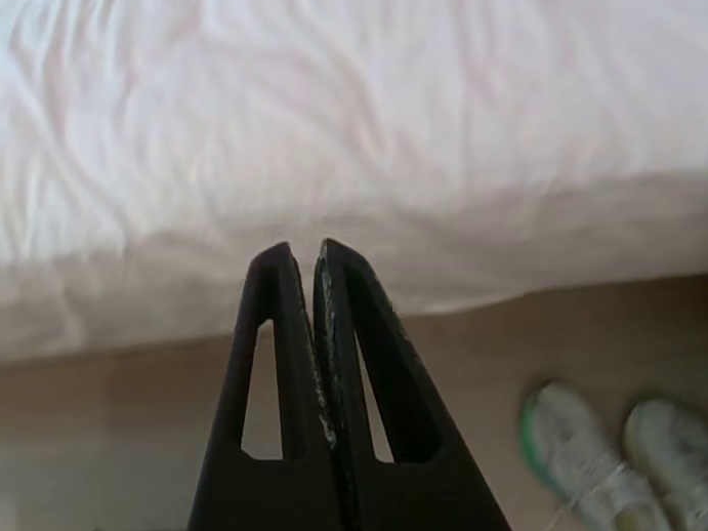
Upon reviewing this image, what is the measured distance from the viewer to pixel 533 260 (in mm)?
691

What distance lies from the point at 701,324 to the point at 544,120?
681 mm

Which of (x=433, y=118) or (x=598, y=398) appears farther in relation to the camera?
(x=598, y=398)

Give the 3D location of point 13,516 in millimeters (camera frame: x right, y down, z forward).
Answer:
(-598, 440, 1076)

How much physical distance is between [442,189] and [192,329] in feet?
1.12

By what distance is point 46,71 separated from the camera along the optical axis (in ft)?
2.08

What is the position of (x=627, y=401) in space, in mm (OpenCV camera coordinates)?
(418, 212, 1086)

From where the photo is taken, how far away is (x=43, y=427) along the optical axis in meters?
1.11

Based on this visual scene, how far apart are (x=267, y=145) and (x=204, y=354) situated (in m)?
0.62

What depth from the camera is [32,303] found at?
650 millimetres

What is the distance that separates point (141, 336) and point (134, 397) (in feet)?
1.32

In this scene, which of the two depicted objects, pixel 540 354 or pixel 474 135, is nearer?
pixel 474 135

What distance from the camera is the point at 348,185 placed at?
1.942 feet

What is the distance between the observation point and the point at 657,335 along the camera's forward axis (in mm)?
1114

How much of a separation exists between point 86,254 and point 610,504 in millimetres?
776

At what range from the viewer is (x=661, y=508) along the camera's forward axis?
0.95 m

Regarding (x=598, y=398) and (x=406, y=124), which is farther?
(x=598, y=398)

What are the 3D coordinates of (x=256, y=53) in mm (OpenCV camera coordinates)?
(-95, -200, 624)

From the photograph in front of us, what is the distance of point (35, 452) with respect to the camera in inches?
43.34

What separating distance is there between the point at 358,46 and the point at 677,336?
0.77 m

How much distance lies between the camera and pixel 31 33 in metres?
0.65
